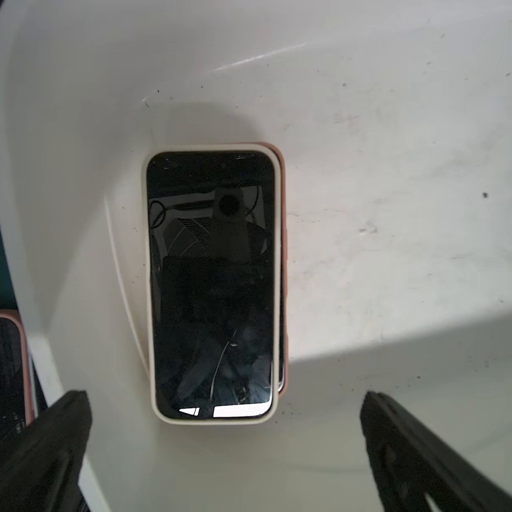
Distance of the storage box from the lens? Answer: About 191 millimeters.
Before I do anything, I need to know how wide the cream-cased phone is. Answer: About 75 millimeters.
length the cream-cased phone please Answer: About 146 millimeters.
